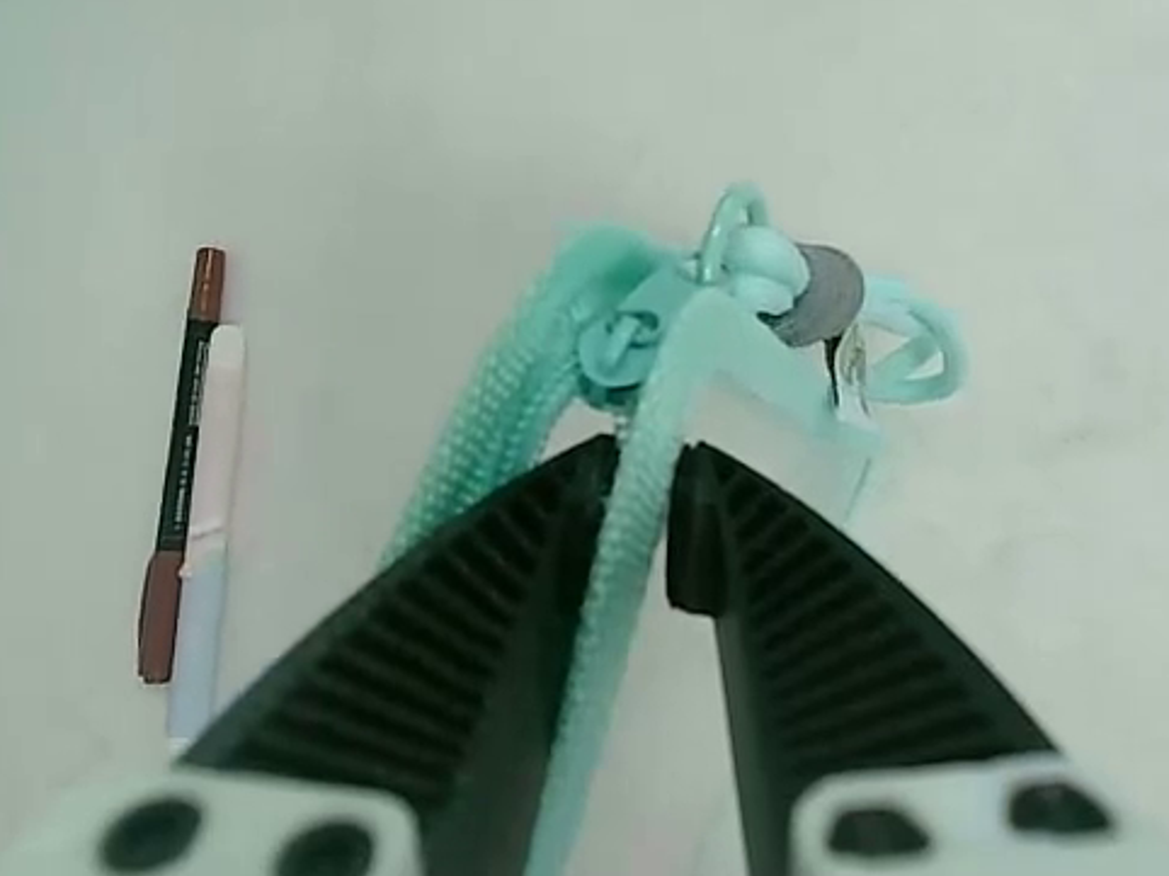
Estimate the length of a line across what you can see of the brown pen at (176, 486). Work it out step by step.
Physical size ~ 13.2 cm
Edge pixels: (149, 683), (209, 247)
Size in pixels = sqrt((209 - 149)**2 + (683 - 247)**2) = 440 px
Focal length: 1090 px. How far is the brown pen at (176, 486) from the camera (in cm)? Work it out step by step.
Depth = focal length * physical size / size in pixels = 1090 * 13.2 / 440 = 32.7 cm
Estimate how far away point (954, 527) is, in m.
0.287
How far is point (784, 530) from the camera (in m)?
0.119
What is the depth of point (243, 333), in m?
0.340
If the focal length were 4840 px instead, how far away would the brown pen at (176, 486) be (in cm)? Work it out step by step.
Depth = focal length * physical size / size in pixels = 4840 * 13.2 / 440 = 145.2 cm
